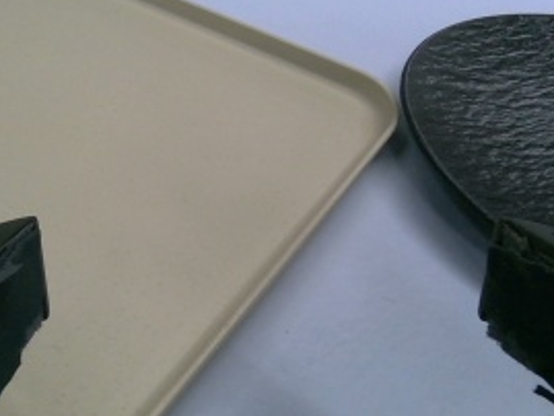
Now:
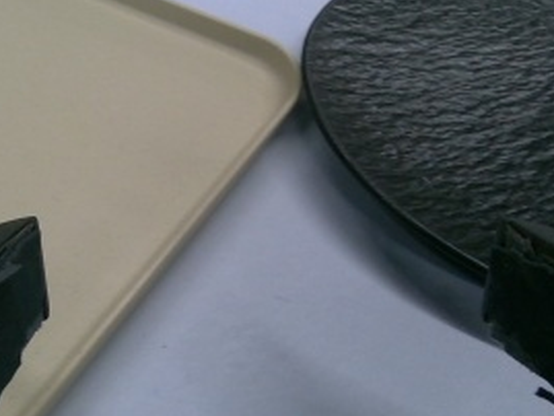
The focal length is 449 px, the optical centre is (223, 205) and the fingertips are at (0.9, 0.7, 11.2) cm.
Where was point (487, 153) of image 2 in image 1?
out of view
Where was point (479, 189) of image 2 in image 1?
out of view
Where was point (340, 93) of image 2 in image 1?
[436, 123]
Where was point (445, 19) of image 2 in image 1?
[528, 63]
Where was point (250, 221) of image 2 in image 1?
[356, 231]
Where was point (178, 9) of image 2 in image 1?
[281, 43]
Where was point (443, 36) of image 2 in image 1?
[527, 77]
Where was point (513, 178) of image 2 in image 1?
out of view
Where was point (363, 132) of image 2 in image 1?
[460, 158]
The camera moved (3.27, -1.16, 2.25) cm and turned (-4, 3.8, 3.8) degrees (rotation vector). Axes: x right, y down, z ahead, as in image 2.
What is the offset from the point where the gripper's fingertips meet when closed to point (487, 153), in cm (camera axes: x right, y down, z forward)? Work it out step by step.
Match in image 1: out of view, so can't triangulate
Depth by eye ≈ 17.9 cm
Right of the camera = (x - centre x) × depth / focal length = (487 - 223) × 17.9 / 449 = 10.5 cm
Down from the camera = (y - centre y) × depth / focal length = (153 - 205) × 17.9 / 449 = -2.1 cm
Offset = (right, down, depth) - fingertips = (10.5, -2.1, 17.9) - (0.9, 0.7, 11.2) = (9.6, -2.8, 6.7) cm
Between the fingers? no
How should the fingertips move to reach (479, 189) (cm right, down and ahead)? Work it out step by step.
Match in image 1: out of view, so can't triangulate
Depth by eye ≈ 16.6 cm
Right of the camera = (x - centre x) × depth / focal length = (479 - 223) × 16.6 / 449 = 9.5 cm
Down from the camera = (y - centre y) × depth / focal length = (189 - 205) × 16.6 / 449 = -0.6 cm
Offset = (right, down, depth) - fingertips = (9.5, -0.6, 16.6) - (0.9, 0.7, 11.2) = (8.6, -1.3, 5.4) cm
Between the fingers? no
